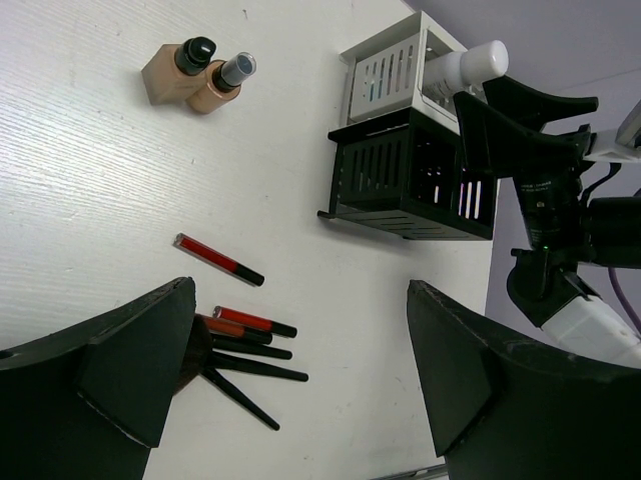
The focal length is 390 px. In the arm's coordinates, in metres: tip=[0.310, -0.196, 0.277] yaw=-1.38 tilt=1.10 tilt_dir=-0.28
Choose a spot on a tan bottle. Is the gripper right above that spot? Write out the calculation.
Tan bottle: at (225, 75)
Spot straight below the gripper: (114, 269)
Gap right in the image ≈ 0.062 m
Gap up in the image ≈ 0.164 m
Image right, in the arm's axes = (cos(yaw), sin(yaw)) = (cos(-1.38), sin(-1.38)) = (0.190, -0.982)
Image up, in the arm's axes = (-sin(yaw), cos(yaw)) = (0.982, 0.190)
Move = gap right × image right + gap up × image up = 0.062 × (0.190, -0.982) + 0.164 × (0.982, 0.190) = (0.173, -0.030) m
Target = tip + move = (0.310, -0.196) + (0.173, -0.030) = (0.483, -0.226) m
Length of the move = √(0.173² + (-0.030)²) = 0.176 m
Lined up (within 0.02 m)? 0.176 ≥ 0.02, so no
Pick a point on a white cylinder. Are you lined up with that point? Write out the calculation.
White cylinder: at (448, 74)
Spot straight below the gripper: (114, 269)
Gap right in the image ≈ 0.283 m
Gap up in the image ≈ 0.207 m
Image right, in the arm's axes = (cos(yaw), sin(yaw)) = (cos(-1.38), sin(-1.38)) = (0.190, -0.982)
Image up, in the arm's axes = (-sin(yaw), cos(yaw)) = (0.982, 0.190)
Move = gap right × image right + gap up × image up = 0.283 × (0.190, -0.982) + 0.207 × (0.982, 0.190) = (0.257, -0.239) m
Target = tip + move = (0.310, -0.196) + (0.257, -0.239) = (0.567, -0.435) m
Length of the move = √(0.257² + (-0.239)²) = 0.351 m
Lined up (within 0.02 m)? 0.351 ≥ 0.02, so no
